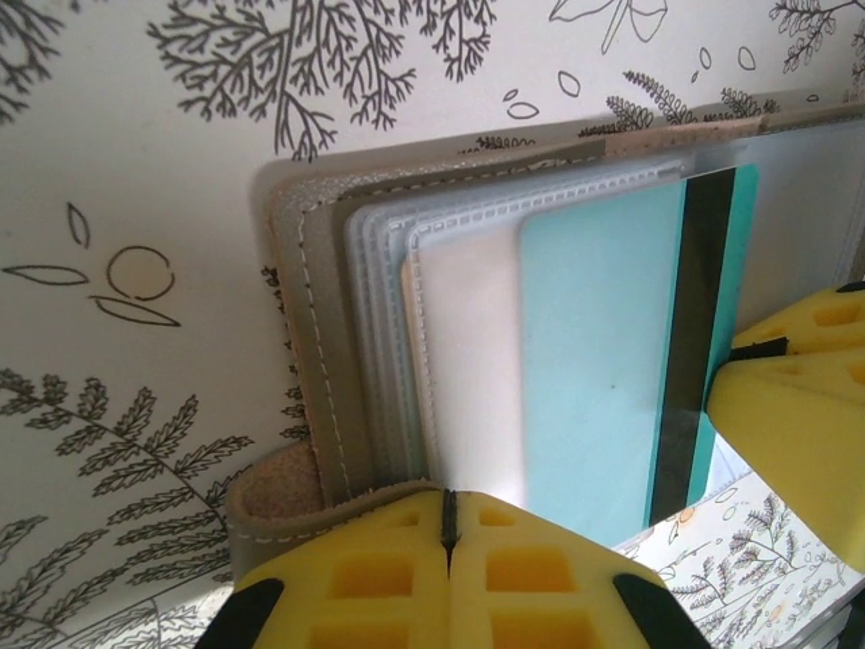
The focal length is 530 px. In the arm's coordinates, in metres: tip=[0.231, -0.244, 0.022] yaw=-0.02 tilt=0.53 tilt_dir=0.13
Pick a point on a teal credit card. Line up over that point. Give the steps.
Teal credit card: pixel (595, 365)
Spot straight below the gripper: (418, 484)
Offset right in the image ≈ 0.032 m
Offset up in the image ≈ 0.023 m
Image right, in the arm's axes = (cos(yaw), sin(yaw)) = (cos(-0.02), sin(-0.02)) = (1.000, -0.020)
Image up, in the arm's axes = (-sin(yaw), cos(yaw)) = (0.020, 1.000)
Move = offset right × image right + offset up × image up = 0.032 × (1.000, -0.020) + 0.023 × (0.020, 1.000) = (0.032, 0.022) m
New position = tip + move = (0.231, -0.244) + (0.032, 0.022) = (0.263, -0.222) m
Distance to move = √(0.032² + 0.022²) = 0.039 m
Already lined up (within 0.02 m)? 0.039 ≥ 0.02, so no
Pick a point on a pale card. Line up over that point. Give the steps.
Pale card: pixel (466, 365)
Spot straight below the gripper: (418, 484)
Offset right in the image ≈ 0.003 m
Offset up in the image ≈ 0.029 m
Image right, in the arm's axes = (cos(yaw), sin(yaw)) = (cos(-0.02), sin(-0.02)) = (1.000, -0.020)
Image up, in the arm's axes = (-sin(yaw), cos(yaw)) = (0.020, 1.000)
Move = offset right × image right + offset up × image up = 0.003 × (1.000, -0.020) + 0.029 × (0.020, 1.000) = (0.004, 0.029) m
New position = tip + move = (0.231, -0.244) + (0.004, 0.029) = (0.235, -0.215) m
Distance to move = √(0.004² + 0.029²) = 0.029 m
Already lined up (within 0.02 m)? 0.029 ≥ 0.02, so no
